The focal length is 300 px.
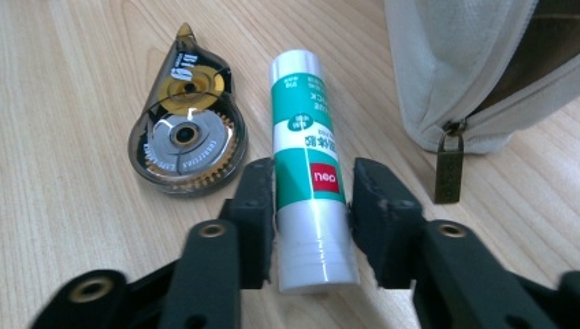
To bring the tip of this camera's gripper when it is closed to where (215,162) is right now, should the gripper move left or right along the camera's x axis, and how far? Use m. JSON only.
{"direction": "left", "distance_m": 0.039}

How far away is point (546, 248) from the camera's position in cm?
10.7

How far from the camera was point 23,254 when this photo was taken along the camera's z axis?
12.0cm

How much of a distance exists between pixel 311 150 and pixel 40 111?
15.3cm

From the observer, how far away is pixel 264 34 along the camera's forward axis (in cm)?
17.2

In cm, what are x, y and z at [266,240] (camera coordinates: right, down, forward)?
(-0.6, 1.9, 7.4)

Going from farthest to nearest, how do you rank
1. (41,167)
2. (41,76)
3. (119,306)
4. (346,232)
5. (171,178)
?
1. (41,76)
2. (41,167)
3. (171,178)
4. (346,232)
5. (119,306)

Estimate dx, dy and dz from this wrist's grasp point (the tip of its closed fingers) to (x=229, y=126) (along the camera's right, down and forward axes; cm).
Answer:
(-3.5, -2.5, 1.6)

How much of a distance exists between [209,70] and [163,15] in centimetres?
8.0

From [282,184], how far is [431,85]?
0.198 ft

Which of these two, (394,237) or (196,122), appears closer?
(394,237)

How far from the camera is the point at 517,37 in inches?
2.84

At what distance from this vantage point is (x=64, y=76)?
0.17m

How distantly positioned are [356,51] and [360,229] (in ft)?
0.36

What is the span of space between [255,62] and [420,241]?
0.13m

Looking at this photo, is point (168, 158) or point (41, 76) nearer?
point (168, 158)

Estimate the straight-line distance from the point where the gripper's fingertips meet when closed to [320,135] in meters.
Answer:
0.02

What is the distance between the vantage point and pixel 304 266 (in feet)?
0.26

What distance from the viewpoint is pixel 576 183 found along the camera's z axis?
0.12 m

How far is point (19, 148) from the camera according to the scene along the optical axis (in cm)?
14.6

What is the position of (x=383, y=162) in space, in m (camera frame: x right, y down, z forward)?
(0.041, -0.001, 0.129)

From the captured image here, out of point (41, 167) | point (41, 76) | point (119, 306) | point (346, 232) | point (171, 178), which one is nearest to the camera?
point (119, 306)

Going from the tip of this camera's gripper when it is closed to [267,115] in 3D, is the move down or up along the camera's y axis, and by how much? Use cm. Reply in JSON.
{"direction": "up", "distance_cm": 3.2}

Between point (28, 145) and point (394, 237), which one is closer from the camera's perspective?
point (394, 237)

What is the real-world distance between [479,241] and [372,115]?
8.7 cm

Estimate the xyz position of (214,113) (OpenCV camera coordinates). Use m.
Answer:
(-0.033, -0.023, 0.130)

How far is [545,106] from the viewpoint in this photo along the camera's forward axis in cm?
9.5
